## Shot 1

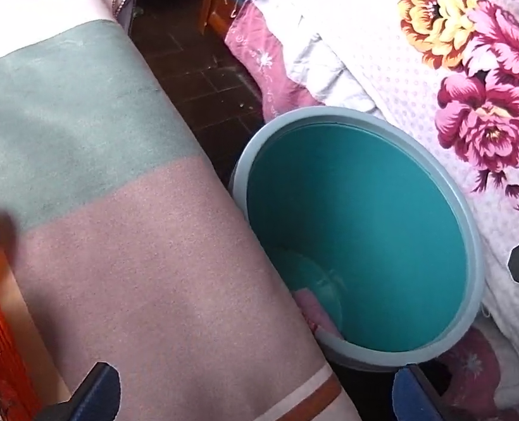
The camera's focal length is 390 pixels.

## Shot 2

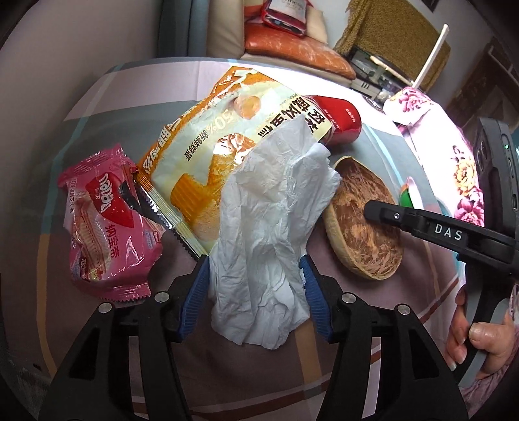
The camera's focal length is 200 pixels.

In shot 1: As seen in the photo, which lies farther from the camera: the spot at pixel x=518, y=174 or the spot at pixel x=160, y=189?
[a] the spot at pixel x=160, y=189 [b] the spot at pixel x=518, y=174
b
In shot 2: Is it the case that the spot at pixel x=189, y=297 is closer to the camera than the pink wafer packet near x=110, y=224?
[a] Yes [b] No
a
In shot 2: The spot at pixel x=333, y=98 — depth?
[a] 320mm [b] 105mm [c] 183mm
c
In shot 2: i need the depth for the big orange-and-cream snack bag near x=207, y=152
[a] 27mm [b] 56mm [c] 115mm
c
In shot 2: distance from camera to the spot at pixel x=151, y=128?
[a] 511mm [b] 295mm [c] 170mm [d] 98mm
c
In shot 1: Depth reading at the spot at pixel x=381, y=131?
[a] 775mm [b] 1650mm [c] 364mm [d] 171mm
c
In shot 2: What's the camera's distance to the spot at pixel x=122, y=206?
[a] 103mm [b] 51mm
a
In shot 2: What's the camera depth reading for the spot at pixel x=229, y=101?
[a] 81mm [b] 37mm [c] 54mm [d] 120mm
d
